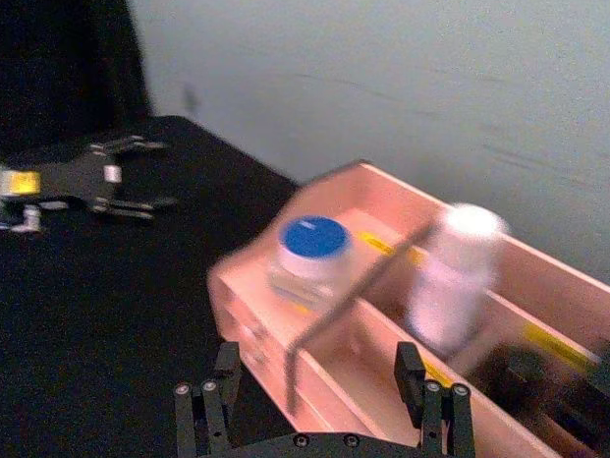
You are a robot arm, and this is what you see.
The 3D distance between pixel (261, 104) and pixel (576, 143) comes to 443 mm.
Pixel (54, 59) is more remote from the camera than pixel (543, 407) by 562 mm.
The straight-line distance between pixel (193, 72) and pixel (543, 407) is 755 mm.
